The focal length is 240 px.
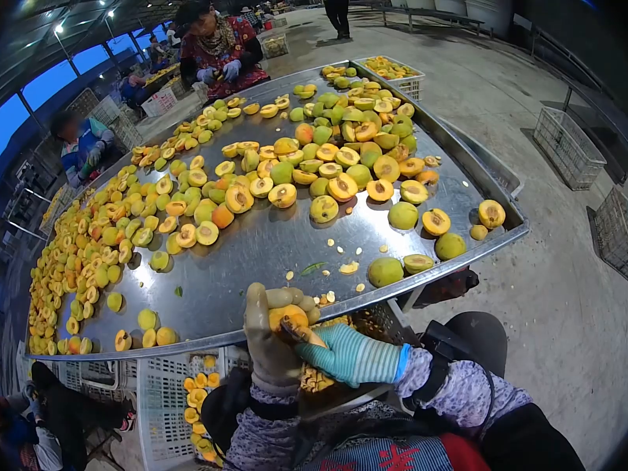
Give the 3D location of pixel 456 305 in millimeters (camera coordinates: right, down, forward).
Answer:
(515, 246, 733)

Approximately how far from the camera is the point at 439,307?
75.5cm

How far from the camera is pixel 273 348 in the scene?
261 millimetres

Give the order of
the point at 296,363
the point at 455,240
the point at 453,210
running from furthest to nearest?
the point at 453,210 > the point at 455,240 > the point at 296,363

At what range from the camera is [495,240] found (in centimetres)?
36.4

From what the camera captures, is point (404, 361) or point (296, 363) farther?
point (296, 363)

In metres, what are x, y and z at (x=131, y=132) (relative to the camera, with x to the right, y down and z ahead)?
(-2.048, -1.186, 1.964)

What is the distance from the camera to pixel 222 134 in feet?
2.989

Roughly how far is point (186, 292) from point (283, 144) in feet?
1.464

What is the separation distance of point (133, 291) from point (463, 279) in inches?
36.81

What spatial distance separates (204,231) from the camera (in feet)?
1.772

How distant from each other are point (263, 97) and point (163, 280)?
3.054 feet

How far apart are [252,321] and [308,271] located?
0.710 feet

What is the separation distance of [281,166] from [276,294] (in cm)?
39.5

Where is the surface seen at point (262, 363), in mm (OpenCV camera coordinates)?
(-63, 157, 263)

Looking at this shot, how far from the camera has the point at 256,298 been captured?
0.273 metres

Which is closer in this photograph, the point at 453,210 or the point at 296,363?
the point at 296,363

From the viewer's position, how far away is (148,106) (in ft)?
8.129

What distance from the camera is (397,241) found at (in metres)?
0.469

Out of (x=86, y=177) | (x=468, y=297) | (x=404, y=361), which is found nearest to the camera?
(x=404, y=361)

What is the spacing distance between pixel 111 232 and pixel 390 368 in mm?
881

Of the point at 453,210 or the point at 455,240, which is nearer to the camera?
the point at 455,240

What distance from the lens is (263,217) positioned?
22.32 inches
